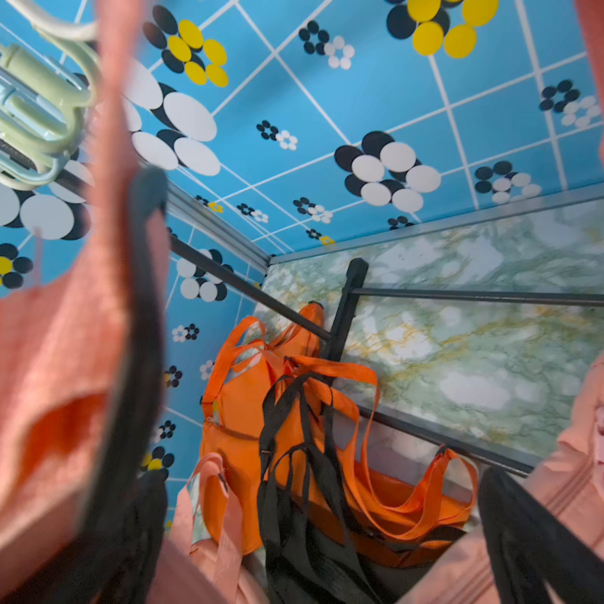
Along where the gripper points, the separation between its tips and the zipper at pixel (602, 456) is 0.100 m.
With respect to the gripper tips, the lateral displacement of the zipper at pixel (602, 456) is 0.196 m right.
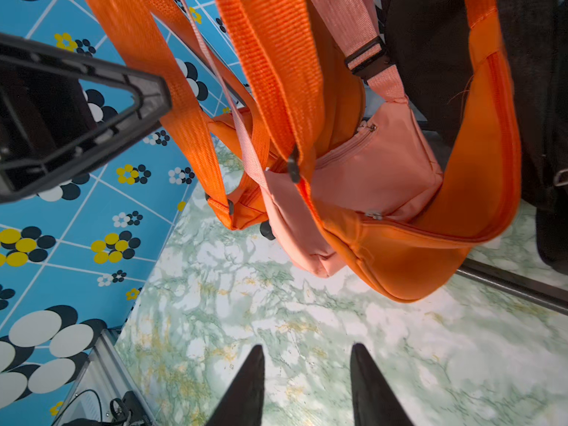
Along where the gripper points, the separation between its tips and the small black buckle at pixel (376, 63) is 0.280 m.
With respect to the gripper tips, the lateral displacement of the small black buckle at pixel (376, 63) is 0.088 m right.
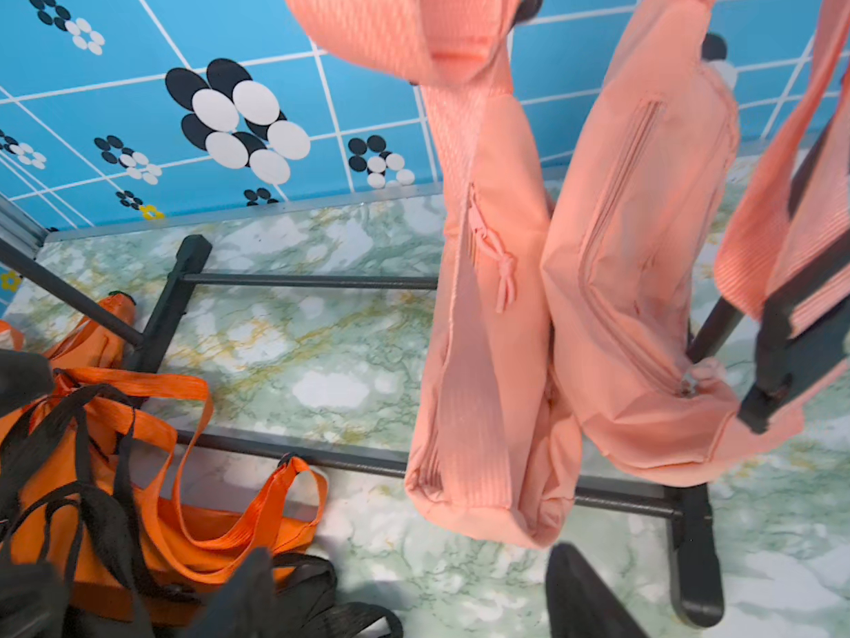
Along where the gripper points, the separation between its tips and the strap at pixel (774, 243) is 0.078 m.
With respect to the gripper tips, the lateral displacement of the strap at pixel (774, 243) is 0.118 m right.
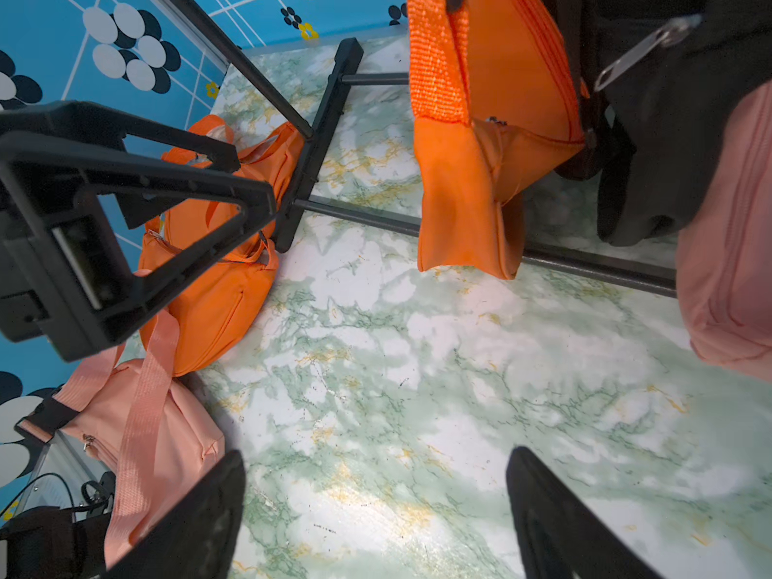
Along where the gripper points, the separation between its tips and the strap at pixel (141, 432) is 0.217 m.
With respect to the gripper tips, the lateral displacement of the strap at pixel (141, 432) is 0.283 m left.
